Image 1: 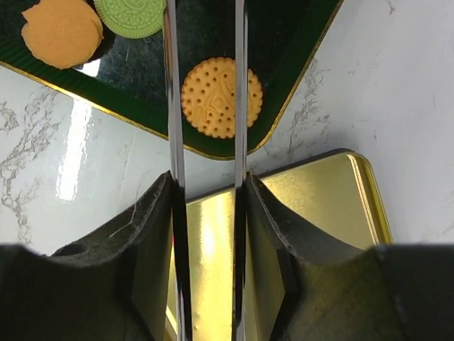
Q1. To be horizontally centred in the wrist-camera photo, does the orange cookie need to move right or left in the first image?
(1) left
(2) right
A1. 2

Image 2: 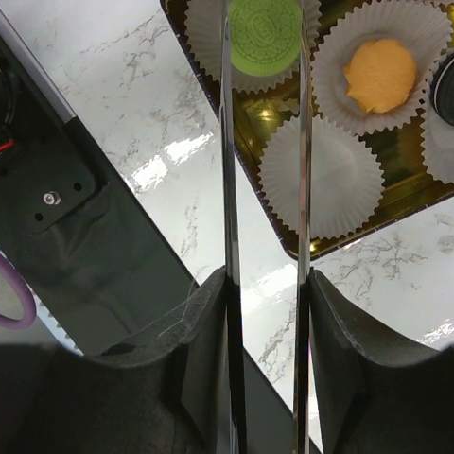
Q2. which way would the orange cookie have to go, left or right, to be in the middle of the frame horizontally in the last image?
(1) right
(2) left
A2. 2

